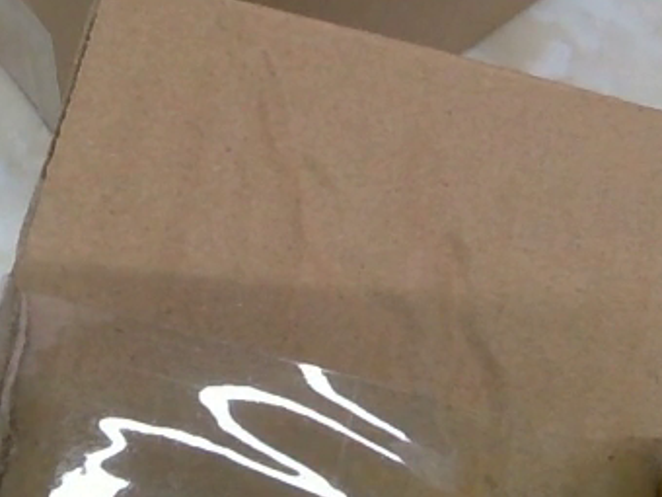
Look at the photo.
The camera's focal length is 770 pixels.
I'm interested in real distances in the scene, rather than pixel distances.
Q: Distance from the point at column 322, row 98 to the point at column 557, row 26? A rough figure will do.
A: Around 26 cm
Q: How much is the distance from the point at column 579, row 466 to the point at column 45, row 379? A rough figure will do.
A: Around 6 cm
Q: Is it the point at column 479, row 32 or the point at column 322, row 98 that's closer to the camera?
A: The point at column 322, row 98
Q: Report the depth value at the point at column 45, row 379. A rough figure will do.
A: Around 8 cm
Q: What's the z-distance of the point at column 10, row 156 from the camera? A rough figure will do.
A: Around 25 cm
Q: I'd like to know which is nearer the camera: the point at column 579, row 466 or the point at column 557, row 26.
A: The point at column 579, row 466
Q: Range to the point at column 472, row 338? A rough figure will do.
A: Around 10 cm
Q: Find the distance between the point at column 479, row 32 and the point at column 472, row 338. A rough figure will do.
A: Around 23 cm
